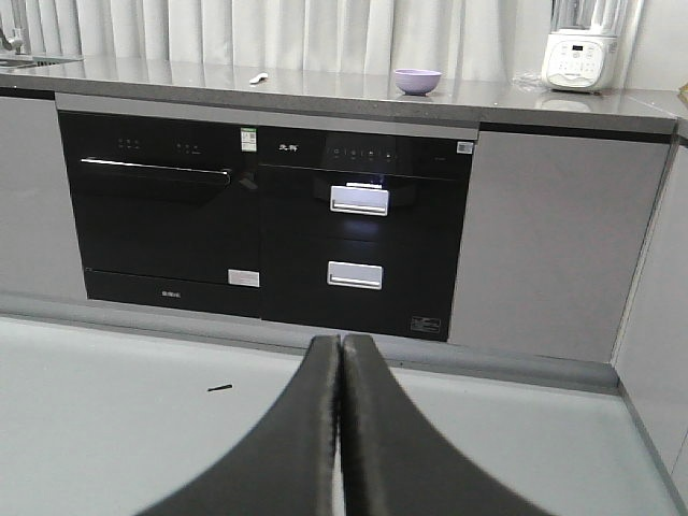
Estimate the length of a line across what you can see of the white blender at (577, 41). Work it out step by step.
True size ≈ 19.5 cm
Edge pixels: (548, 36), (616, 49)
Apparent size = √((616 - 548)² + (49 - 36)²) = 69 px
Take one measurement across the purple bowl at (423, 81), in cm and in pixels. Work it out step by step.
True size ≈ 11.2 cm
Edge pixels: (396, 81), (438, 81)
Apparent size = 438 - 396 = 42 px
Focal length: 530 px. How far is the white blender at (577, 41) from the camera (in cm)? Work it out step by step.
Distance = focal length × true size / apparent size = 530 × 19.5 / 69 = 149.8 cm
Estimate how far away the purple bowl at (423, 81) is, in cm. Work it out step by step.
Distance = focal length × true size / apparent size = 530 × 11.2 / 42 = 141.3 cm
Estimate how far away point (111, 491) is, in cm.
119.6
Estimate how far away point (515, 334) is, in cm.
157.5
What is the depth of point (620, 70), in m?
1.774
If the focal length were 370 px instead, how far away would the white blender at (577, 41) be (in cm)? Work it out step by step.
Distance = focal length × true size / apparent size = 370 × 19.5 / 69 = 104.6 cm
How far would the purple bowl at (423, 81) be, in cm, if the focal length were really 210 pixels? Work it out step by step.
Distance = focal length × true size / apparent size = 210 × 11.2 / 42 = 56.0 cm
